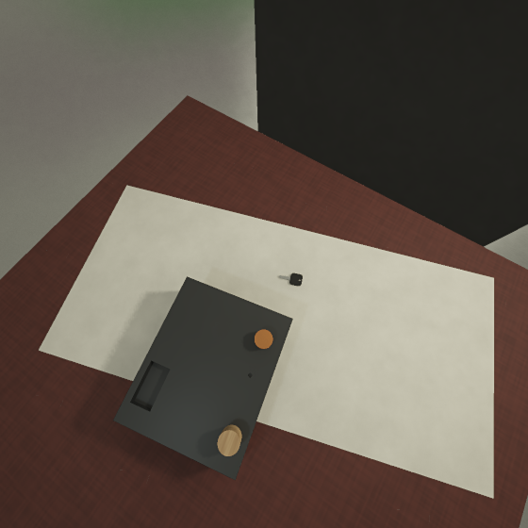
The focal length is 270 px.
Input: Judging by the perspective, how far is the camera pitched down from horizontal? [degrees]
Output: Roughly 71 degrees
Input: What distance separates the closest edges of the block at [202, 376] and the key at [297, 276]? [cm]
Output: Roughly 6.3 cm
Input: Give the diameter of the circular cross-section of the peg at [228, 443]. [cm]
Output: Roughly 2.4 cm
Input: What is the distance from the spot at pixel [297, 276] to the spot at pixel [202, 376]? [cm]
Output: Roughly 20.9 cm
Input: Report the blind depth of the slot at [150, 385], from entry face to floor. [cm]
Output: Roughly 1.1 cm
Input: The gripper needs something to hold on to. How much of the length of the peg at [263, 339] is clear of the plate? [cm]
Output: Roughly 1.5 cm
